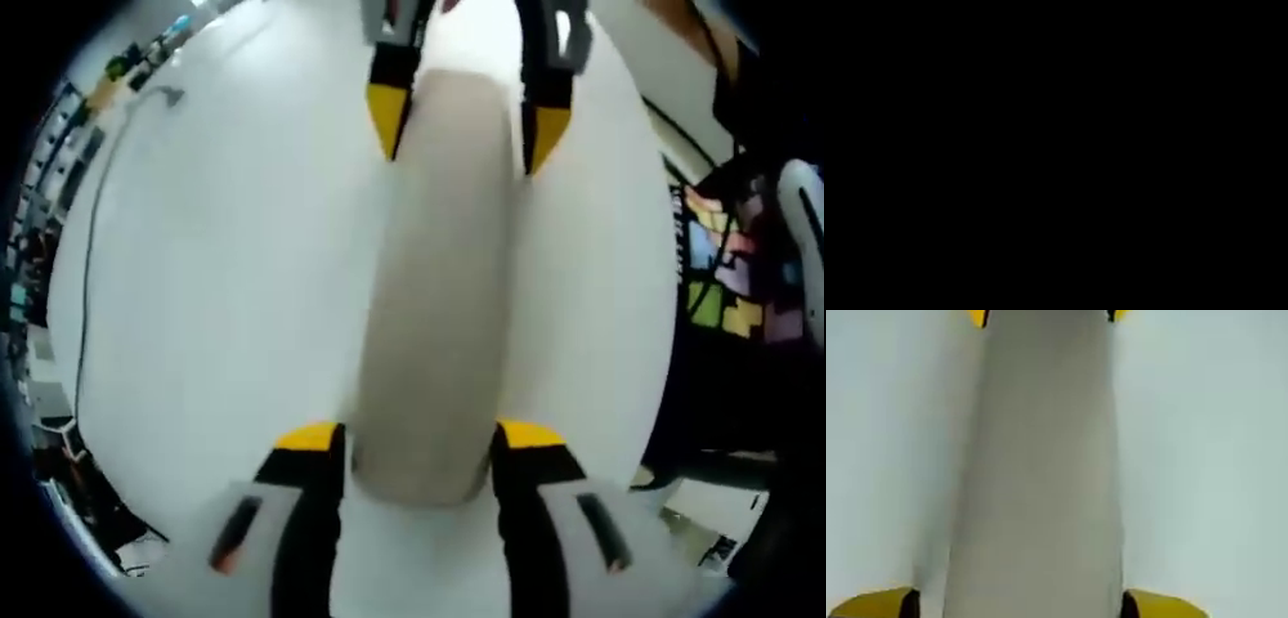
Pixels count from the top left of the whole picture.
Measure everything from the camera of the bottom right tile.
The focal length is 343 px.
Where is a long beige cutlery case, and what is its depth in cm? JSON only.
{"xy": [1034, 506], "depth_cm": 10.2}
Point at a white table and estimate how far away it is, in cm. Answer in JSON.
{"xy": [1269, 409], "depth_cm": 16.1}
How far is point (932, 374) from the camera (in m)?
0.170
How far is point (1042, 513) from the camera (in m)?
0.101
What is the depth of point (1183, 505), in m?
0.137
